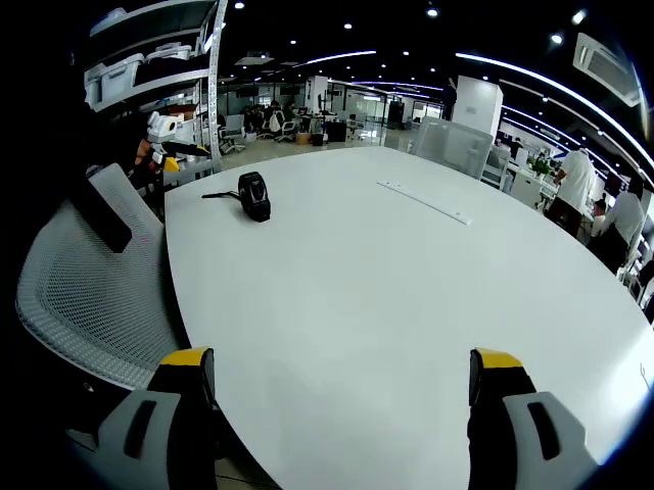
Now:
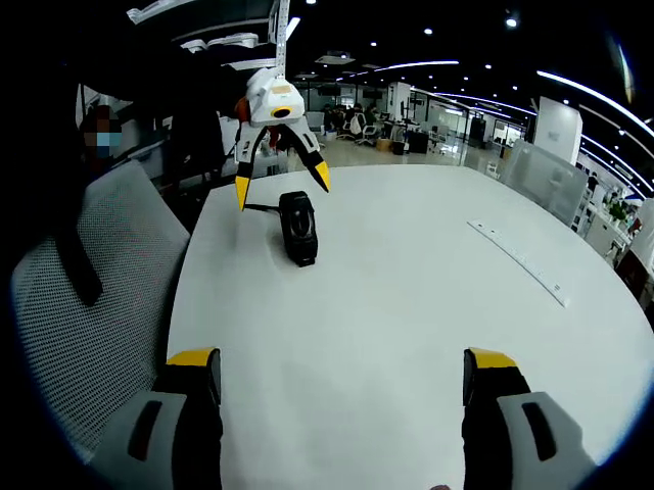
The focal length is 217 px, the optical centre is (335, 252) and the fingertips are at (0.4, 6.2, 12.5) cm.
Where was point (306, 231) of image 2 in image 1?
[262, 196]
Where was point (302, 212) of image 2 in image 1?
[259, 182]
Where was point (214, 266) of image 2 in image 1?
[193, 234]
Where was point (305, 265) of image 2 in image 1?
[263, 220]
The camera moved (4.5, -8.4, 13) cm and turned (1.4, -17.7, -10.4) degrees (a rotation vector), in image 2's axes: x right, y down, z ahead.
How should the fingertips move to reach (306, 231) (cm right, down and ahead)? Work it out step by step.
Same point in image 1: (262, 196)
Lens distortion: too large to triangulate
Depth by eye ~ 29.6 cm
Right of the camera = (x - centre x) * depth / focal length = (306 - 335) * 29.6 / 217 = -4.0 cm
Down from the camera = (y - centre y) * depth / focal length = (231 - 252) * 29.6 / 217 = -2.9 cm
Offset = (right, down, depth) - fingertips = (-4.0, -2.9, 29.6) - (0.4, 6.2, 12.5) = (-4.4, -9.1, 17.1) cm
Would closing now pinch that exact spot? no
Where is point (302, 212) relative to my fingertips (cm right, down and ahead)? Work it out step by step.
Same point in image 1: (259, 182)
Lens distortion: too large to triangulate
Depth by eye ~ 29.5 cm
Right of the camera = (x - centre x) * depth / focal length = (302 - 335) * 29.5 / 217 = -4.5 cm
Down from the camera = (y - centre y) * depth / focal length = (212 - 252) * 29.5 / 217 = -5.4 cm
Offset = (right, down, depth) - fingertips = (-4.5, -5.4, 29.5) - (0.4, 6.2, 12.5) = (-4.9, -11.6, 17.0) cm
Would closing now pinch that exact spot? no
